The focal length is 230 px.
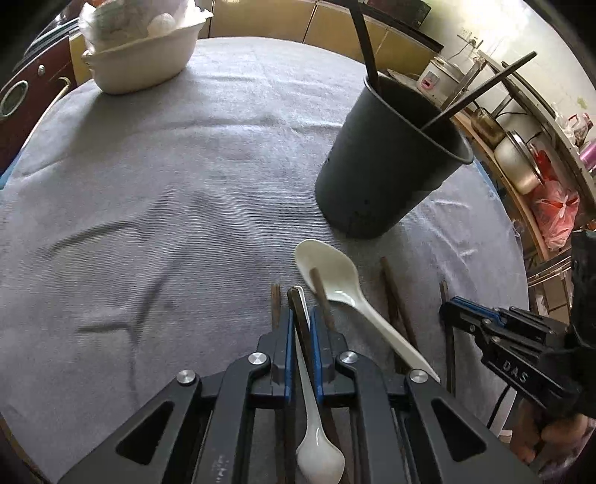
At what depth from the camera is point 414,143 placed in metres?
0.090

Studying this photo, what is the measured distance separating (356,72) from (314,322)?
0.495 meters

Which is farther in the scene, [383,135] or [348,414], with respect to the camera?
[348,414]

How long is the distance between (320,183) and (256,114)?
11.9cm

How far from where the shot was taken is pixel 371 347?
0.146 m

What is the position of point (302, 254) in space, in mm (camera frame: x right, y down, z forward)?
(3, -1, 155)

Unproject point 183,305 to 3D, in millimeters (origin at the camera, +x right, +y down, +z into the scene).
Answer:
(-70, 30, 125)

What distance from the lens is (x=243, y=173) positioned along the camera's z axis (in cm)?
17.2

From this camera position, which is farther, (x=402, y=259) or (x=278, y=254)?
(x=402, y=259)

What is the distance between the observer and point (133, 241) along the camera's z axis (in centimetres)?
12.8

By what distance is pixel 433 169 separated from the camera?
0.100 metres

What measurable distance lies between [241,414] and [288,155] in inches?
7.65

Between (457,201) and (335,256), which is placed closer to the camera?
(335,256)

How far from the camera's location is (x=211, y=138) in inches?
7.03

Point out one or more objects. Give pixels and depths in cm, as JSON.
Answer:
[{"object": "white spoon", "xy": [335, 275], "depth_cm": 15.3}]

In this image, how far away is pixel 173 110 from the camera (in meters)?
0.183

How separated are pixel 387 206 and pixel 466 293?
153mm

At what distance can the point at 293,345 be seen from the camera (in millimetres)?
97
